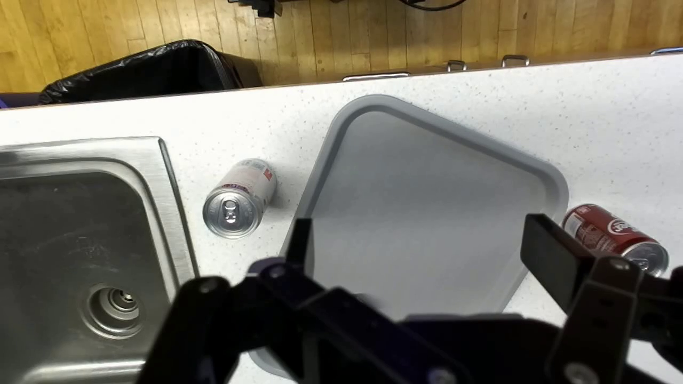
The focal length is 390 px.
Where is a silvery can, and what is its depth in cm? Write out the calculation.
Position in the image: (245, 192)
Edge pixels: (220, 181), (262, 217)
Apparent size = sqrt((262 - 220)^2 + (217 - 181)^2) = 55 px
Actual size: about 5.3 cm
Depth = focal length * actual size / apparent size = 390 * 5.3 / 55 = 37.6 cm
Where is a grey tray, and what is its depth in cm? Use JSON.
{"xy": [427, 187], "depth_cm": 47.7}
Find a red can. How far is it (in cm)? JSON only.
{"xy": [603, 232], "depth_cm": 42.9}
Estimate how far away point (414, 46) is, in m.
1.24
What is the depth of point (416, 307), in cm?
53.4
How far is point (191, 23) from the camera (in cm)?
121.4
